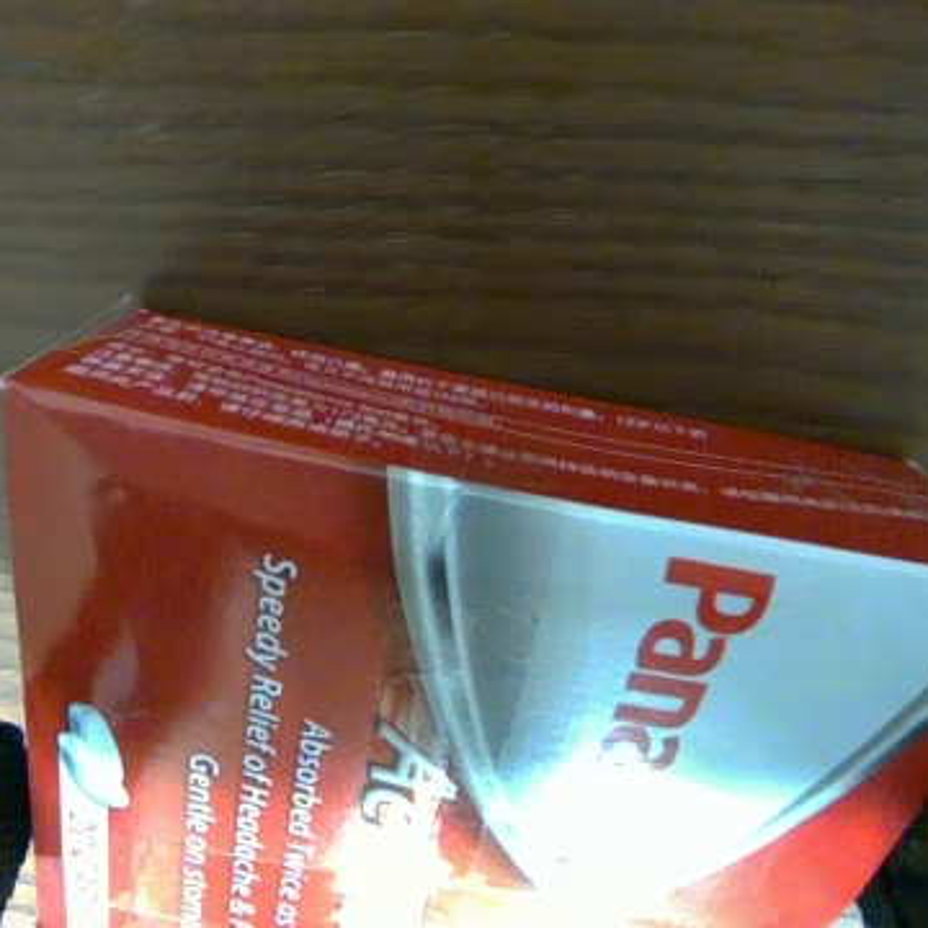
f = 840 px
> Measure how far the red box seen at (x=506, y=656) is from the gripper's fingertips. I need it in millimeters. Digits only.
31
